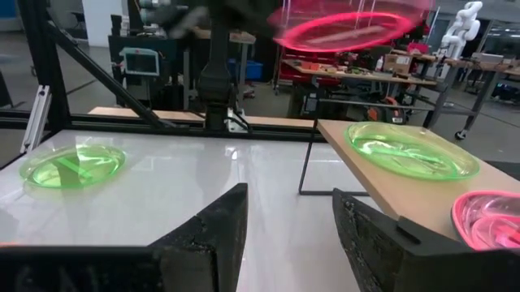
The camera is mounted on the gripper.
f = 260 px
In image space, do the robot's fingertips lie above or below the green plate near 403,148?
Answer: below
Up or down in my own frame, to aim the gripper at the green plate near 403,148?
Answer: down
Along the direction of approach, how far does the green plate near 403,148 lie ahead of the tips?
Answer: about 229mm
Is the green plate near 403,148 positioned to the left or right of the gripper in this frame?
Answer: right
